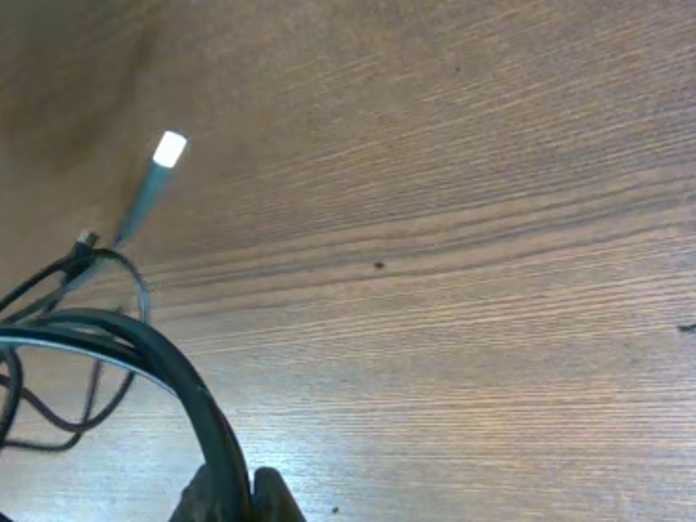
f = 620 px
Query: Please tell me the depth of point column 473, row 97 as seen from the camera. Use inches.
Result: approximately 11.3 in
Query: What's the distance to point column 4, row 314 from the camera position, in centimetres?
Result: approximately 45.0 cm
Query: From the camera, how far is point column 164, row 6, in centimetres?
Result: approximately 33.0 cm
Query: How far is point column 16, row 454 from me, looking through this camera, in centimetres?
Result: approximately 49.9 cm
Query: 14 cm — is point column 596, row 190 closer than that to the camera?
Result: nope
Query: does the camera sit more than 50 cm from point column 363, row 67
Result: nope
